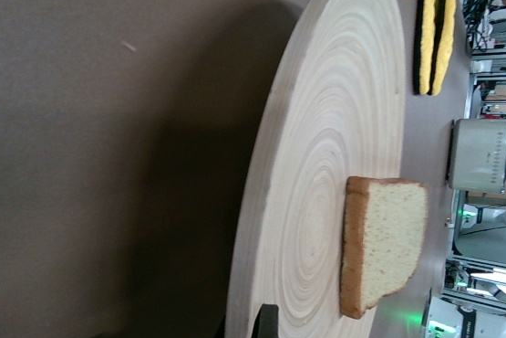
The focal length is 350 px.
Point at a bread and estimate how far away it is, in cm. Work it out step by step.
Pixel: (386, 210)
Edges: (381, 297), (388, 179)
Apparent size = √((388 - 381)² + (297 - 179)²) = 118 px
Actual size ≈ 10.4 cm
Depth = focal length · actual size / apparent size = 350 · 10.4 / 118 = 30.8 cm
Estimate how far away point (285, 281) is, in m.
0.20
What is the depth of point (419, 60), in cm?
52.9
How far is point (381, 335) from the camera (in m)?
0.57
